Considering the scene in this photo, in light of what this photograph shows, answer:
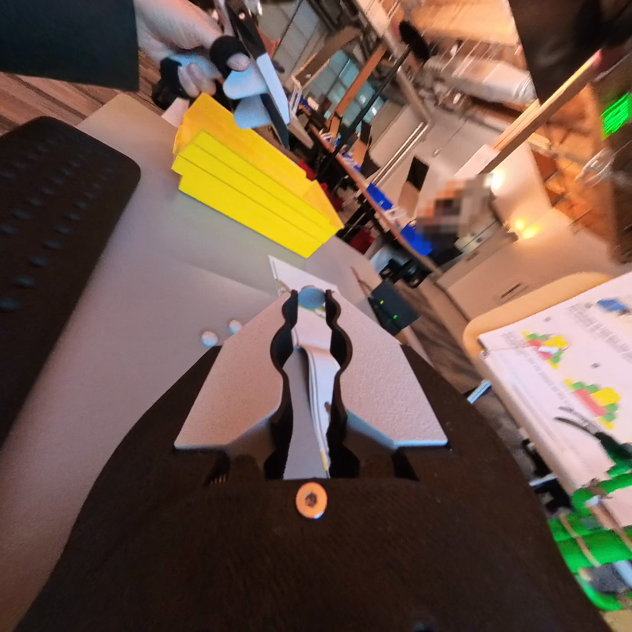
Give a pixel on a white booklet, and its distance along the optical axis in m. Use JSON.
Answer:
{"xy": [318, 376], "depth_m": 0.317}

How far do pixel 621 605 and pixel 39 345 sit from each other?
1.409ft

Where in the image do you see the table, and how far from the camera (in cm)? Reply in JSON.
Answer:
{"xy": [171, 273], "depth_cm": 28.8}

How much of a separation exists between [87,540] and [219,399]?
0.114 ft

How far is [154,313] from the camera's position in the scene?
0.797ft

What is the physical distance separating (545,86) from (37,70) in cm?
396.6

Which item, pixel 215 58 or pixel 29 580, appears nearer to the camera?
pixel 29 580

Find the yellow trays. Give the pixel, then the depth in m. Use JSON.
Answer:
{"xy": [253, 191], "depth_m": 0.428}

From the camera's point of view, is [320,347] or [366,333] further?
[320,347]

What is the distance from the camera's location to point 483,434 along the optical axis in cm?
6.6

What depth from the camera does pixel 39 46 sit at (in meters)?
0.24

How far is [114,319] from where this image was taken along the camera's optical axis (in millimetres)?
216

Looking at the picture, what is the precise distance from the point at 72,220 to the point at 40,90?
2.20 meters

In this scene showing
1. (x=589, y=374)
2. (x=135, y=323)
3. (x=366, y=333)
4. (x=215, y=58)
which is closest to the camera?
(x=366, y=333)

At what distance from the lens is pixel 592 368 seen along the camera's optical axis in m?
0.37

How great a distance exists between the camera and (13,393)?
0.465 feet

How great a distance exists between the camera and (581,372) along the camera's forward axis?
0.37 metres

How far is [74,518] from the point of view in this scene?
0.14 meters

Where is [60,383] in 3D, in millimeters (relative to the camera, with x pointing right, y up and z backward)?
(-161, -43, -168)

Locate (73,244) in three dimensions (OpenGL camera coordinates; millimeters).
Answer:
(-195, 58, -213)

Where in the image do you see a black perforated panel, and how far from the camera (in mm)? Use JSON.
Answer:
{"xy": [51, 239], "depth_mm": 202}
